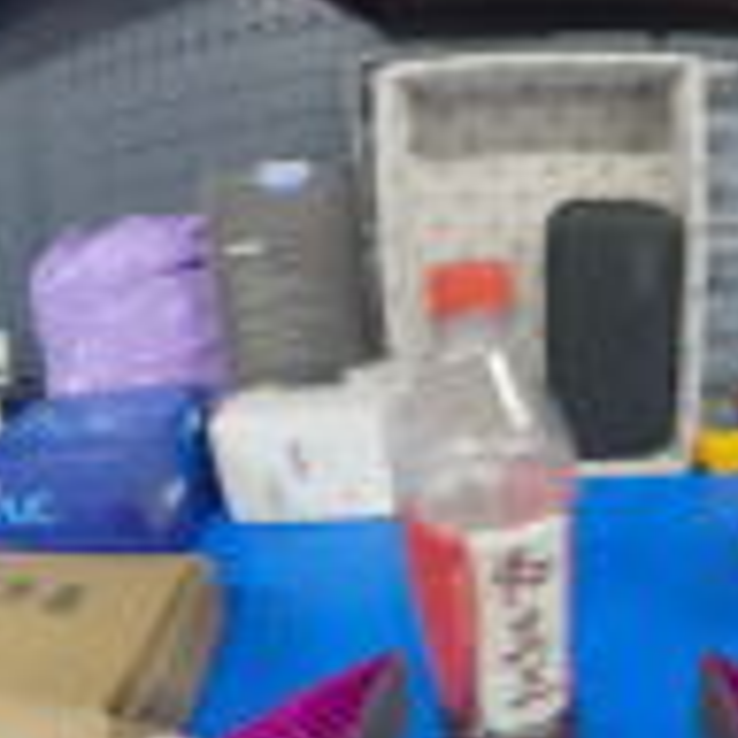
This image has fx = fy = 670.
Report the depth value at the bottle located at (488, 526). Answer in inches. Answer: 8.3 inches
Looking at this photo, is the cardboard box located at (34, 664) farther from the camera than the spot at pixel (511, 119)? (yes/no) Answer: No
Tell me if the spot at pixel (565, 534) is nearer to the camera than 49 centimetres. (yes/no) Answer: Yes
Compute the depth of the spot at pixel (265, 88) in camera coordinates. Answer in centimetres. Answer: 75.4 centimetres
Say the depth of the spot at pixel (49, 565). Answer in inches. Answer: 15.4 inches
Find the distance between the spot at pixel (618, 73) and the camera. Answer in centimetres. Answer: 45.9 centimetres
